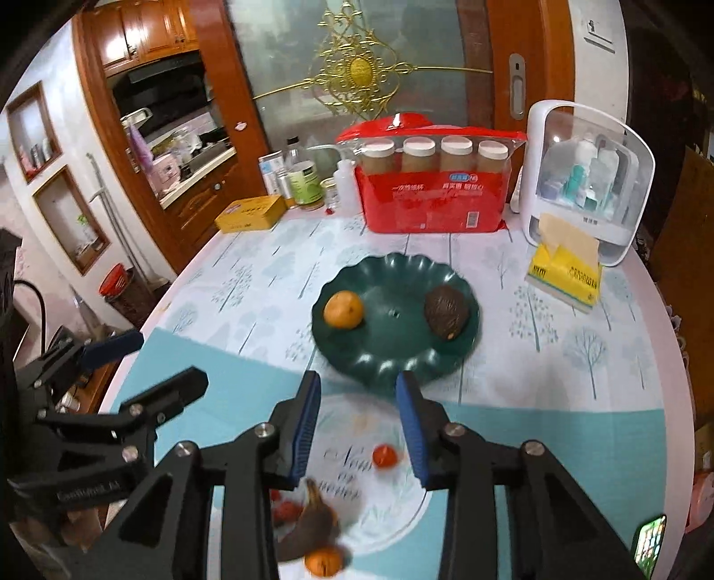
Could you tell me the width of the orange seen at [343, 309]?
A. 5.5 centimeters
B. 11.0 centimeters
A.
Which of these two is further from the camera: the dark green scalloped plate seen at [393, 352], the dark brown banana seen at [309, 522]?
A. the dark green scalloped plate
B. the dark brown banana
A.
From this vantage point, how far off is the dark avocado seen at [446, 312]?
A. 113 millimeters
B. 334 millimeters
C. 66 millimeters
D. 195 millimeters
B.
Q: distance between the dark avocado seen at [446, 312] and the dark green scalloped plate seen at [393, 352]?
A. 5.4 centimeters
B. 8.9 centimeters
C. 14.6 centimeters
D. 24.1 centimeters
B.
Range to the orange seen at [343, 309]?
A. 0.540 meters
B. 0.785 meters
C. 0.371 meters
C.
